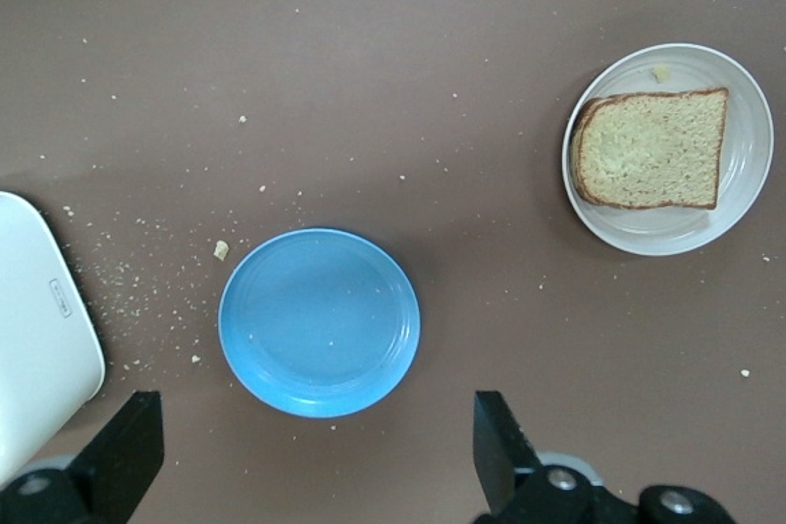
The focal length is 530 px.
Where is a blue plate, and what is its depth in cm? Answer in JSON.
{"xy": [317, 309], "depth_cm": 53.2}
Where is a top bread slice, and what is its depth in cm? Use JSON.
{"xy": [644, 148], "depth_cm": 49.0}
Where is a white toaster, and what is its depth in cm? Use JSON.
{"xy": [8, 359], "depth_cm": 40.8}
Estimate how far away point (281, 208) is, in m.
0.52
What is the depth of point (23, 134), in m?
0.51
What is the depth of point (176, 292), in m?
0.54
